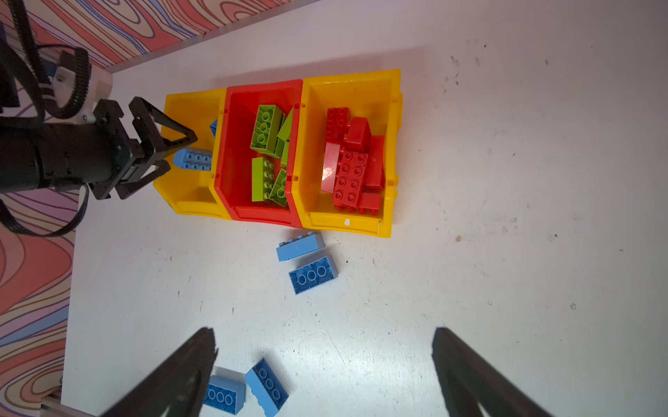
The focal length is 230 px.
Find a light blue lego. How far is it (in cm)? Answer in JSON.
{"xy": [226, 391], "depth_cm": 36.0}
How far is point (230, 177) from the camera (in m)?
0.344
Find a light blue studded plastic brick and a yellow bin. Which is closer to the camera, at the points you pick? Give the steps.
Light blue studded plastic brick: pixel (314, 274), depth ≈ 33.6 cm
Yellow bin: pixel (367, 93), depth ≈ 29.5 cm
Compare the depths: 29.5 < 33.6
Closer: yellow bin
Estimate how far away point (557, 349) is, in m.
0.256
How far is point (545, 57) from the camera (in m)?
0.287
